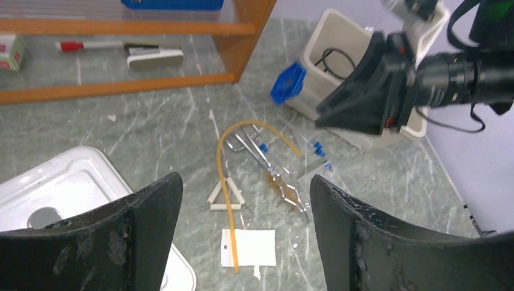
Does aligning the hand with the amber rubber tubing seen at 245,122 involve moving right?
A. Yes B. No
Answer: B
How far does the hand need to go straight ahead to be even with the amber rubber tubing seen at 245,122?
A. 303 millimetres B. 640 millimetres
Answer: A
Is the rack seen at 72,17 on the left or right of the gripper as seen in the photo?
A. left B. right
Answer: A
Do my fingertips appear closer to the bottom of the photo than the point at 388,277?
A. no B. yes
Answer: A
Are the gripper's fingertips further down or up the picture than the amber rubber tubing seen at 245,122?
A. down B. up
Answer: A
